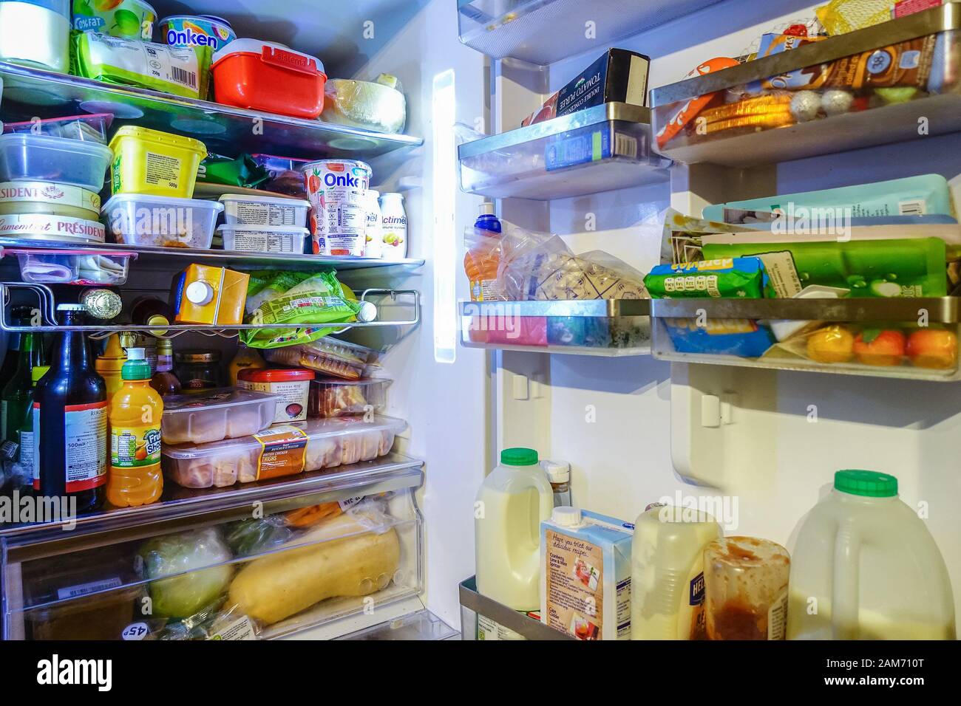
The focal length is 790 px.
Operator: Tell me how long the orange juice bottle @ (135, 436) is, end to end. No need to be exact.
Robot: Approximately 17cm
Operator: Would the bottle with red label @ (70, 421) go between two walls 6cm apart?
Robot: No
Operator: Could a parallel gripper set to 15cm close around the butternut squash?
Robot: Yes
Operator: Seen from the camera, which is farther off, the butternut squash or the milk jug with green cap @ (510, 534)?
Robot: The butternut squash
Operator: real length of the bottle with red label @ (70, 421)? No need to be exact.
Robot: Approximately 22cm
